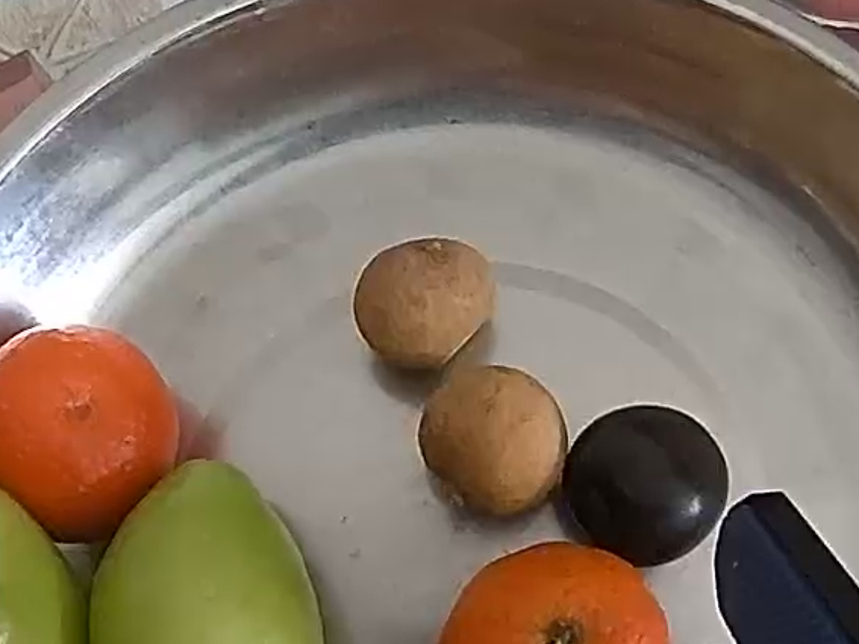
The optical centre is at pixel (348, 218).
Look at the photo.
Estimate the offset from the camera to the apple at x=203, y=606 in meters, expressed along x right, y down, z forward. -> [-0.022, 0.055, 0.132]
